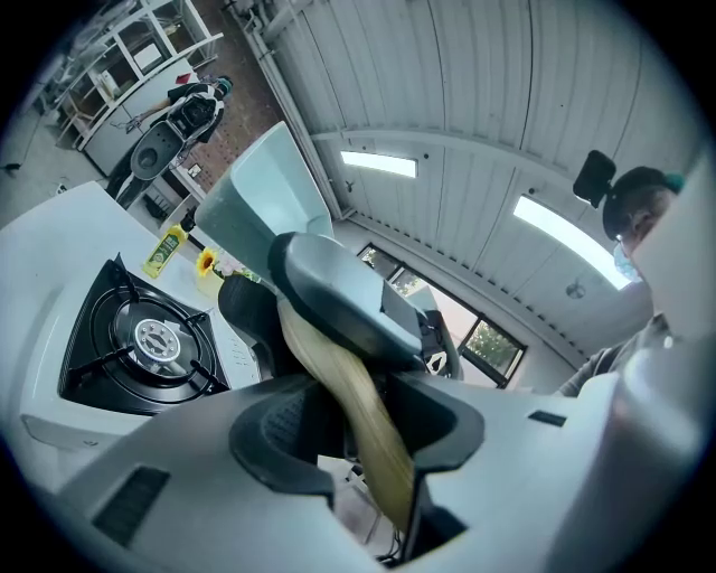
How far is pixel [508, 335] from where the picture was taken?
Somewhere near 2.30 m.
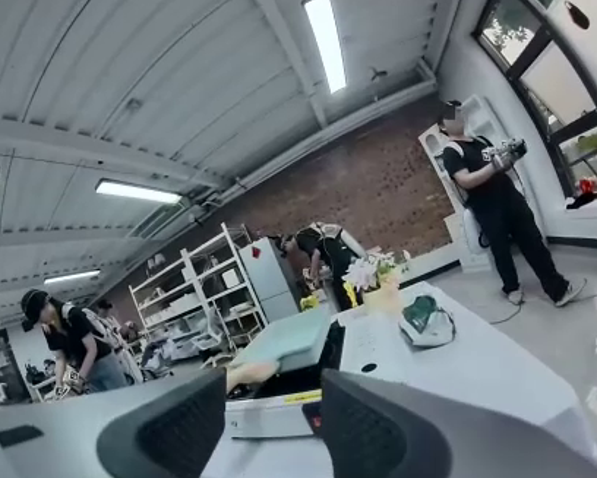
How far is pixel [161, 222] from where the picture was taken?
Somewhere near 3.64 m.
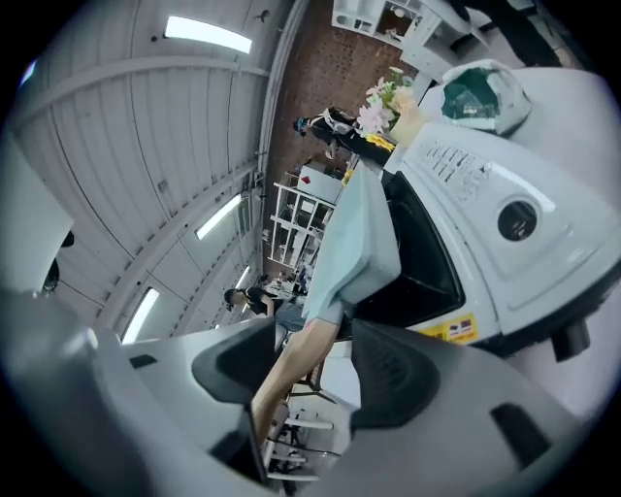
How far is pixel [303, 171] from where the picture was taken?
Somewhere near 2.60 m.
